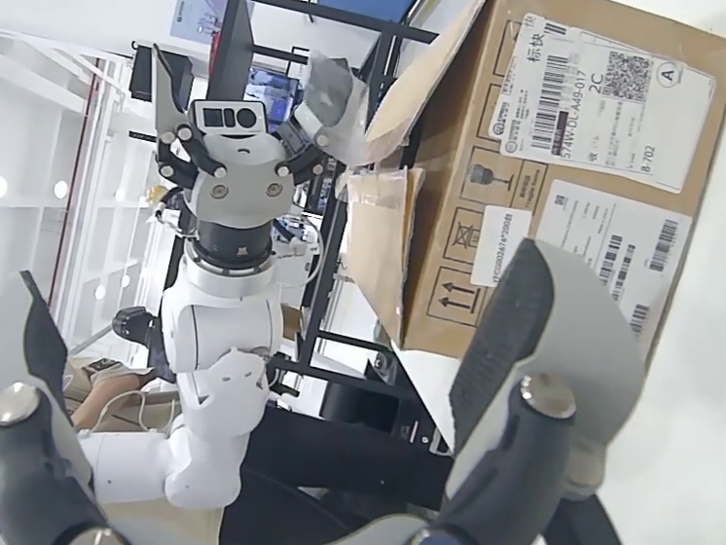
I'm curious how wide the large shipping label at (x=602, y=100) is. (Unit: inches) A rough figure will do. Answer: 3
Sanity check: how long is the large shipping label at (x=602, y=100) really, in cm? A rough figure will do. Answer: 13
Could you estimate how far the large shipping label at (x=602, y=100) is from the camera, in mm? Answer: 291
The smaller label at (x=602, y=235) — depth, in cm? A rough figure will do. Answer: 30
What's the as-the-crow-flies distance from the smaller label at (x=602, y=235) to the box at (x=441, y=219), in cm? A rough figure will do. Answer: 10
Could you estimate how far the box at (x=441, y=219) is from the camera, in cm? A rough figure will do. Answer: 30
